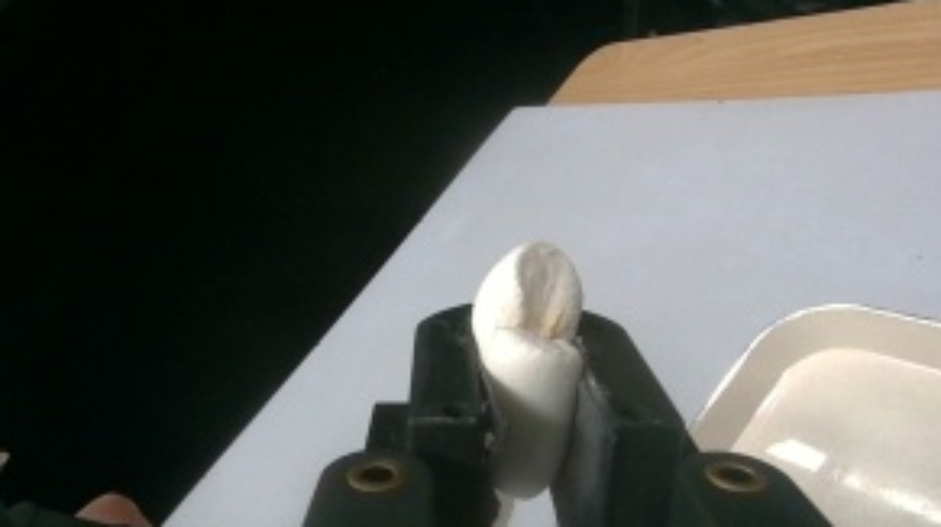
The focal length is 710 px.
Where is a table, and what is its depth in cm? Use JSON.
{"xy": [810, 211], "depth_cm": 31.7}
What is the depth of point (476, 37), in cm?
113.4
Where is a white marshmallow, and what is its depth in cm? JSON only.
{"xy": [528, 366], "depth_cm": 8.9}
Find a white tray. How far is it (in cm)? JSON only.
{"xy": [926, 428], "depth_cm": 22.9}
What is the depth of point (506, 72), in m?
1.172
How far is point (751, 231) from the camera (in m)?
0.332
